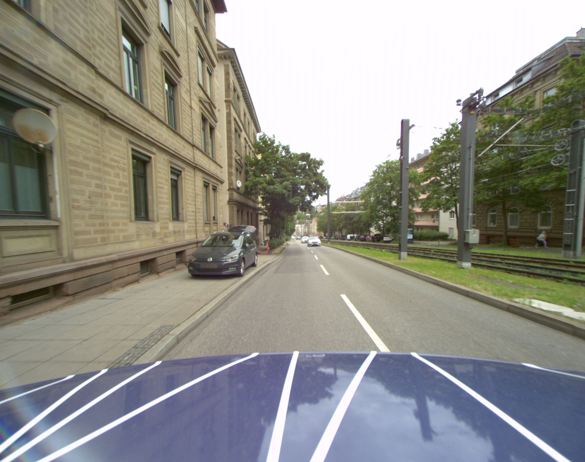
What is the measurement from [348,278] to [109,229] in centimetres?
774

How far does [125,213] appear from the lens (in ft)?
21.3

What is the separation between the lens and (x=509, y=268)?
31.4 ft

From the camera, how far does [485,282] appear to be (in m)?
7.12

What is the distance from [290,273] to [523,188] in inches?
925

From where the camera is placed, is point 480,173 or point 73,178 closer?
point 73,178

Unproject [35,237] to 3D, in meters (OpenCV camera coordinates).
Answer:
(-4.71, 0.12, 4.28)

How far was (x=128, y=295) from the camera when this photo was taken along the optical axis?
6.16 meters

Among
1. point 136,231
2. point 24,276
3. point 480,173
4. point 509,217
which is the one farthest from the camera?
point 509,217

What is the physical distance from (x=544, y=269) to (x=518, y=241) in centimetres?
1483

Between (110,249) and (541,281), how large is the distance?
498 inches

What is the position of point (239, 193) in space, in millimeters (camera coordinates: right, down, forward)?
(-4528, -3207, 19694)

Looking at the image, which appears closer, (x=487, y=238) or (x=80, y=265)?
(x=80, y=265)

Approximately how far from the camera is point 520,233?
23608 mm

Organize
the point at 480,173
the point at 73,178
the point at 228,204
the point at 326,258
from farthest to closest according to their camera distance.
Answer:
the point at 480,173, the point at 228,204, the point at 326,258, the point at 73,178

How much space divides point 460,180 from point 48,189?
1188 centimetres

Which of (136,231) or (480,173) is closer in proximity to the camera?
(136,231)

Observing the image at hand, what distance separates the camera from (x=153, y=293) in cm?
640

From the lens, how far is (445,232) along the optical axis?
37.6 metres

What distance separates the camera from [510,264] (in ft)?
37.1

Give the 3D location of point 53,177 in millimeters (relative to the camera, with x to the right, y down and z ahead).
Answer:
(-4647, -1042, 4574)

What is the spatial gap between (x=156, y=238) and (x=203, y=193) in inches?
186

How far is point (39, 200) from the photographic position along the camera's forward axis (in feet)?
14.8
